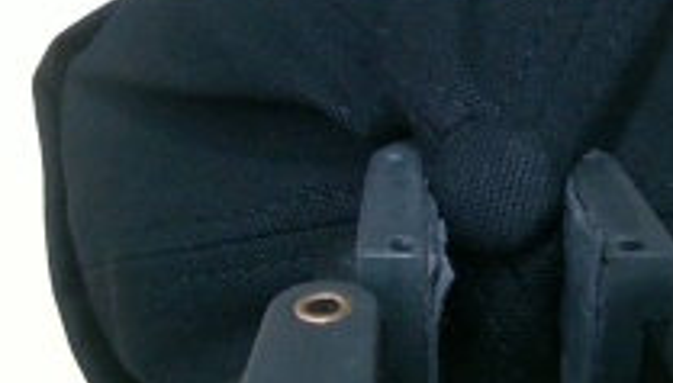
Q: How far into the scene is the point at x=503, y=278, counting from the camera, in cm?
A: About 9.3 centimetres.
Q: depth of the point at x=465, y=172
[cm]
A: About 9.3 centimetres.
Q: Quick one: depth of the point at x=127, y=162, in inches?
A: About 5.6 inches.
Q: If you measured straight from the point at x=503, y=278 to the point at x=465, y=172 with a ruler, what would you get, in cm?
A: About 1.5 centimetres.
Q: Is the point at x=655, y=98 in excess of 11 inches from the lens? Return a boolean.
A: False
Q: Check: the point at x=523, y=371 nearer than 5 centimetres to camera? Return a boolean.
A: False
